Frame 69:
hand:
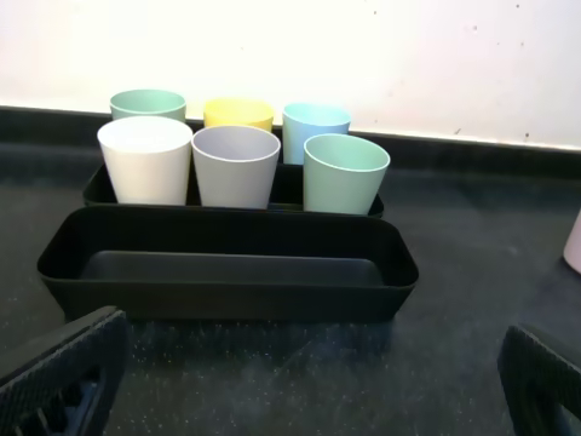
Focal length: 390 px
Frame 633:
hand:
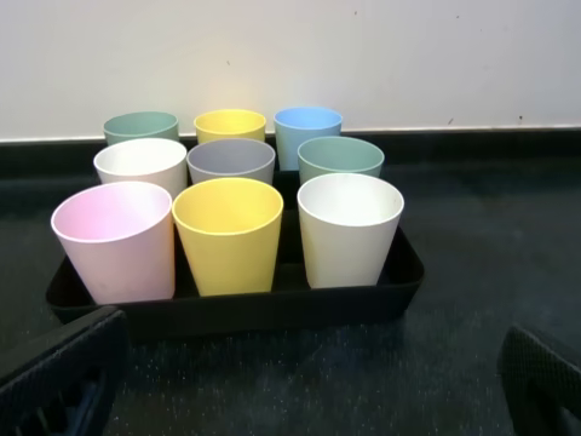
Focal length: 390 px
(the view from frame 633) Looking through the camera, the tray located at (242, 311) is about 28cm away.
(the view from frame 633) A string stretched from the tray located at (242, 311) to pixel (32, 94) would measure 38cm.
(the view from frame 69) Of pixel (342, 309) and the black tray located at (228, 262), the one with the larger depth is the black tray located at (228, 262).
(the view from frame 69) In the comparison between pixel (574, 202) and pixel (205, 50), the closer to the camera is pixel (205, 50).
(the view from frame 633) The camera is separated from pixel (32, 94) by 45cm.
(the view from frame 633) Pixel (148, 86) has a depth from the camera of 46cm.
